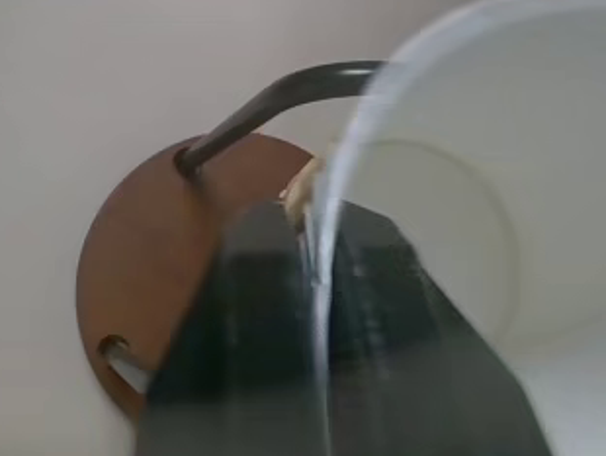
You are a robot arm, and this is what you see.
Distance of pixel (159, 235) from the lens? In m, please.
The depth is 0.246m.
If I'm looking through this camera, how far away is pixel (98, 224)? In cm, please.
It's roughly 24.2cm from the lens.
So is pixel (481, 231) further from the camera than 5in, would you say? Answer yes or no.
yes
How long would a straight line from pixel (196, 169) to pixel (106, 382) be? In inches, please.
Roughly 2.9in in a straight line.
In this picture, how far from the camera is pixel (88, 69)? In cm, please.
24.4cm or so.
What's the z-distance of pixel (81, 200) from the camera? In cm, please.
Around 24.2cm.
